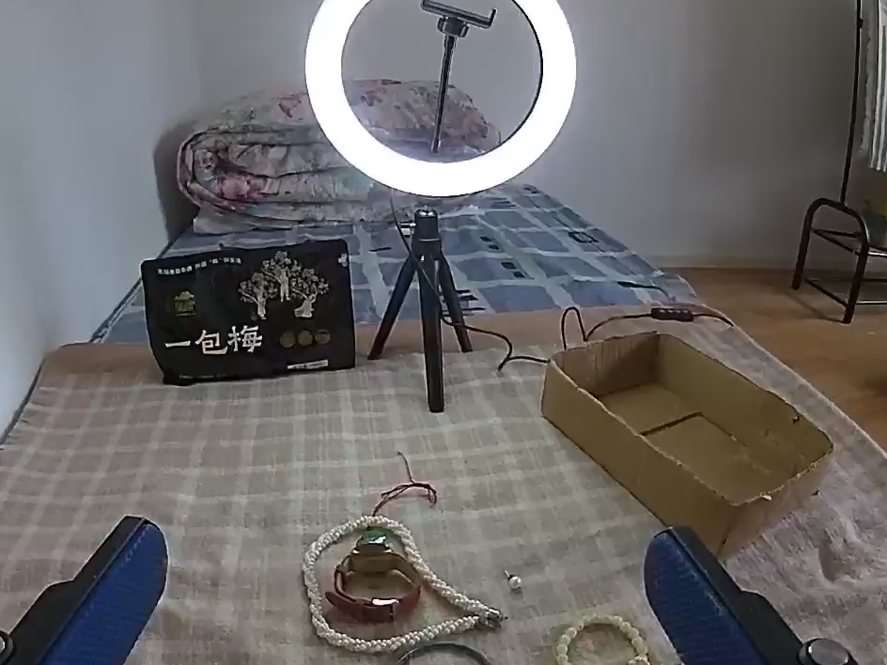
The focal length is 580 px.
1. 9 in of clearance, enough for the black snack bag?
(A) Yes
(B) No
A
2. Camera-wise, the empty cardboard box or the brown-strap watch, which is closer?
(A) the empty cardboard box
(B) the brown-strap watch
B
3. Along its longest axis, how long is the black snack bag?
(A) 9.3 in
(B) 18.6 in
A
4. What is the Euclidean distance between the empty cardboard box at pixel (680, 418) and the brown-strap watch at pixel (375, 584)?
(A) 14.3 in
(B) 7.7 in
A
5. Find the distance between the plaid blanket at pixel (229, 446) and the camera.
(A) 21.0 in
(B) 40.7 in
A
